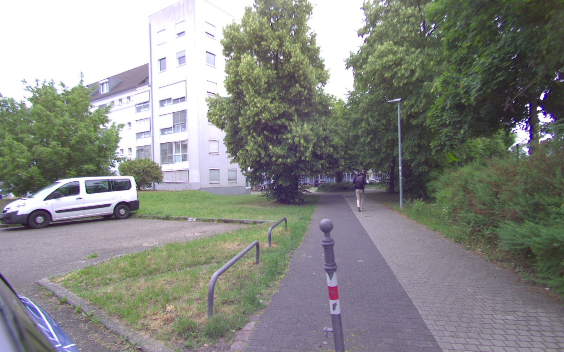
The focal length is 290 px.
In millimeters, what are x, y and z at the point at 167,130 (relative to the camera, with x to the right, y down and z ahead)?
(-12144, -4772, 32350)

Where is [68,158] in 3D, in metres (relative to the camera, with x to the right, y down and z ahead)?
(-13.39, -1.03, 18.74)

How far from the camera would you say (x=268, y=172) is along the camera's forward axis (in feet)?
50.1

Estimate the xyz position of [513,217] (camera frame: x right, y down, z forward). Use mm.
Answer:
(3729, 659, 4625)

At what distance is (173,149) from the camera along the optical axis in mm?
31649

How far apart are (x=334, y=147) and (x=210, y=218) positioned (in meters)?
7.97

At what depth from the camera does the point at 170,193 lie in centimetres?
2692

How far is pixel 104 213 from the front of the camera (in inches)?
502

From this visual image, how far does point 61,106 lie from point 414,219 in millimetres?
20197

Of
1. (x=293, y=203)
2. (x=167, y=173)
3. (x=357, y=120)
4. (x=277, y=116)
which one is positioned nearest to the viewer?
(x=277, y=116)

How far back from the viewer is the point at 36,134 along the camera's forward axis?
1765 cm

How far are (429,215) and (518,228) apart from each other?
5648 millimetres

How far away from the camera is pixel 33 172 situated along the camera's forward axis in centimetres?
1664

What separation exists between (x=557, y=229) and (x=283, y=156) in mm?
11497

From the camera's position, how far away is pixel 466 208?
6.14 metres

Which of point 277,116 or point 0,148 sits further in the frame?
point 0,148

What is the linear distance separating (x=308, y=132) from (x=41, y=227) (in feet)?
37.5

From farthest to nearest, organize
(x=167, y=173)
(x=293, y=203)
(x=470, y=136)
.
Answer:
(x=167, y=173) → (x=293, y=203) → (x=470, y=136)

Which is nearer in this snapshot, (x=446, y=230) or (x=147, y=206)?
(x=446, y=230)

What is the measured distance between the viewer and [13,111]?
18.4m

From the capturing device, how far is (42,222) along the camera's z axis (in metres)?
11.1

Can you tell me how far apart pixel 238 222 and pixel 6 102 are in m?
18.7

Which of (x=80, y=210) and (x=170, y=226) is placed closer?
(x=170, y=226)
